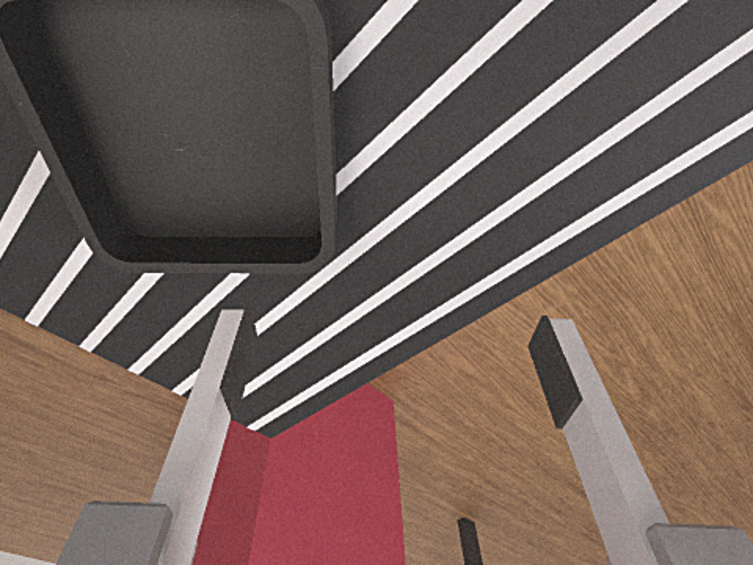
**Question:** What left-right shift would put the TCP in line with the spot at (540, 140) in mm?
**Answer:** right by 69 millimeters

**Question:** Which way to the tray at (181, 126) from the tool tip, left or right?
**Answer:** left

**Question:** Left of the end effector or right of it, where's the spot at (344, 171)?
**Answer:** left

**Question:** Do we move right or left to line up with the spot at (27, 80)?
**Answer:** left

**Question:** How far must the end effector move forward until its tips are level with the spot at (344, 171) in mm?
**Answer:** about 92 millimeters

